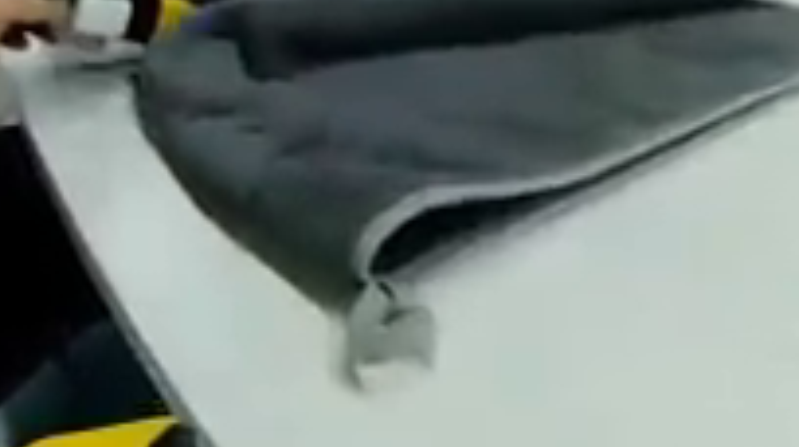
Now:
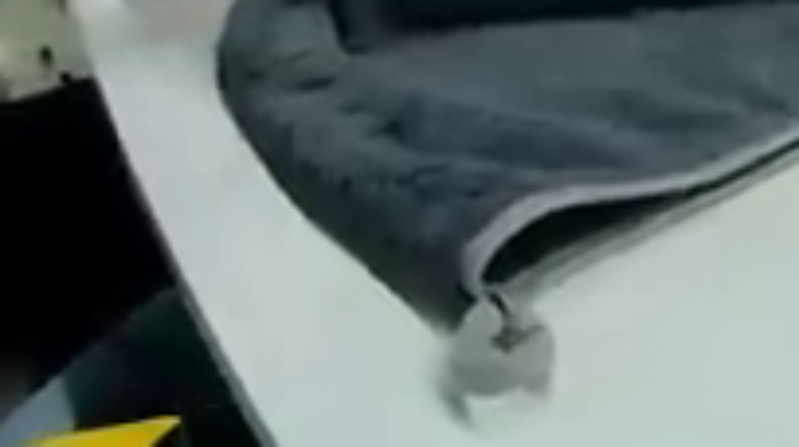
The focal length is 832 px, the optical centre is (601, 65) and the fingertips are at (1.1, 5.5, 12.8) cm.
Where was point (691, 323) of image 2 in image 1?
[563, 305]
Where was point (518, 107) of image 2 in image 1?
[410, 125]
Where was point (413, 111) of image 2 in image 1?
[312, 132]
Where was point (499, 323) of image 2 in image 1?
[385, 306]
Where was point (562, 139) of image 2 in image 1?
[449, 150]
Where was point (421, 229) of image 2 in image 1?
[316, 230]
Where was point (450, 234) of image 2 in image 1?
[342, 232]
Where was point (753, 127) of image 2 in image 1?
[626, 132]
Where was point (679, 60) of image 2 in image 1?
[560, 77]
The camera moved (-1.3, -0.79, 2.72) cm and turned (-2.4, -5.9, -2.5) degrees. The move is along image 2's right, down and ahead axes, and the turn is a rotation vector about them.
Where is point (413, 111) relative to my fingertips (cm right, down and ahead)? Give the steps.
Match in image 1: (312, 132)
Lens distortion: small
Corrected for the turn = (312, 132) rotated by (2.4, 5.9, 2.5) degrees = (404, 85)
Shift in y = 85 - 111 = -26 px
Pixels from centre = 85 - 65 = 20 px
Depth = (focal length * move down - pixels from centre * move ahead) / shift = (832 * (-0.79) - 20 * 2.72) / (-26) = (-657.28 - 54.4) / (-26) = -711.68 / (-26) = 27.4 cm
Right of the camera = (x - centre x) * depth / focal length = (413 - 601) * 27.4 / 832 = -6.2 cm
Down from the camera = (y - centre y) * depth / focal length = (111 - 65) * 27.4 / 832 = 1.5 cm
Offset = (right, down, depth) - fingertips = (-6.2, 1.5, 27.4) - (1.1, 5.5, 12.8) = (-7.3, -4.0, 14.6) cm
Between the fingers? no
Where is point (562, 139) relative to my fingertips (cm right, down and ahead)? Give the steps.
Match in image 1: (449, 150)
Lens distortion: too large to triangulate
Estimated depth: about 27.3 cm
Right of the camera = (x - centre x) * depth / focal length = (562 - 601) * 27.3 / 832 = -1.3 cm
Down from the camera = (y - centre y) * depth / focal length = (139 - 65) * 27.3 / 832 = 2.4 cm
Offset = (right, down, depth) - fingertips = (-1.3, 2.4, 27.3) - (1.1, 5.5, 12.8) = (-2.4, -3.1, 14.5) cm
Between the fingers? no
